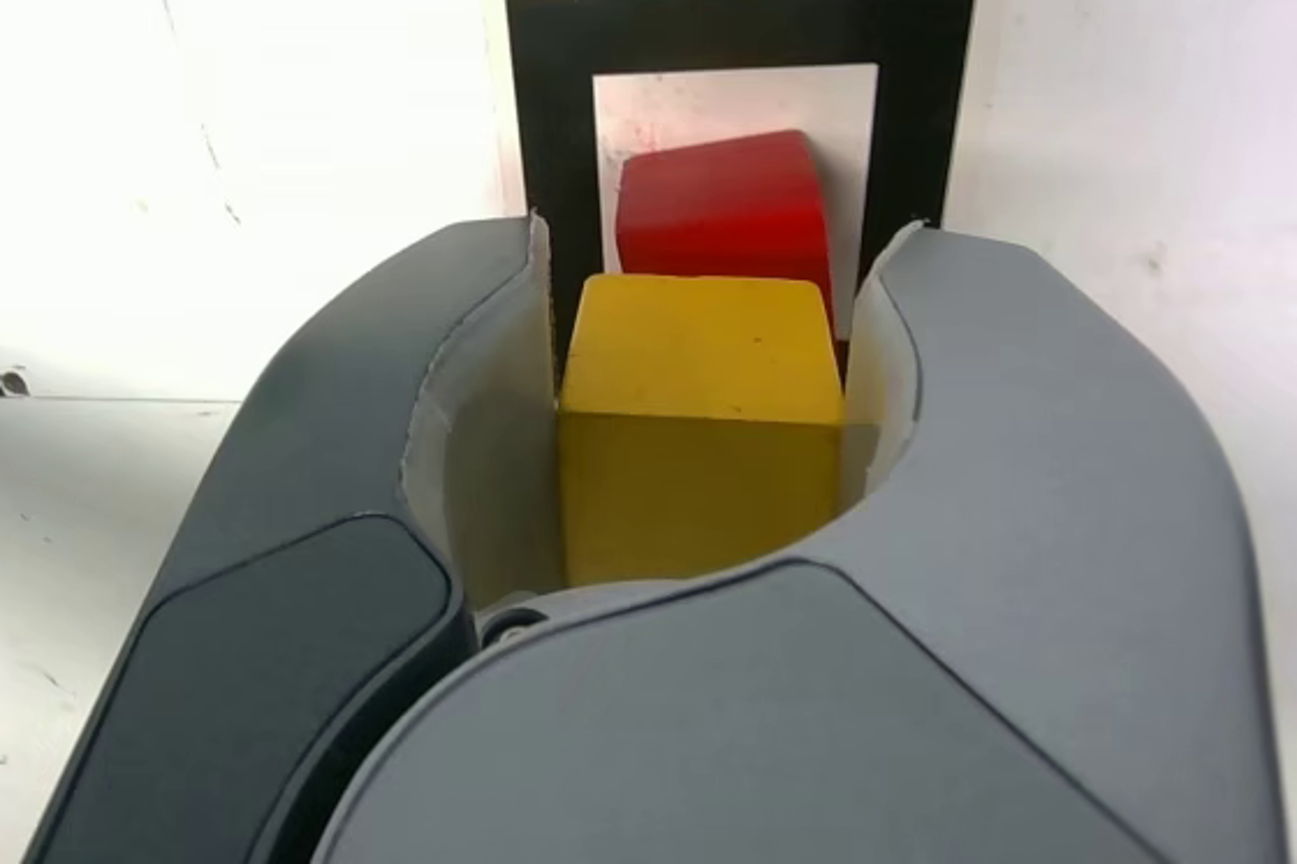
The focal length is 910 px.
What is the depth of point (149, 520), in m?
0.297
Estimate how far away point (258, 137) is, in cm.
22.1
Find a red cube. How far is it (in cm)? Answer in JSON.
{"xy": [719, 209], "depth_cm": 17.5}
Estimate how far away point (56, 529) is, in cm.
30.6
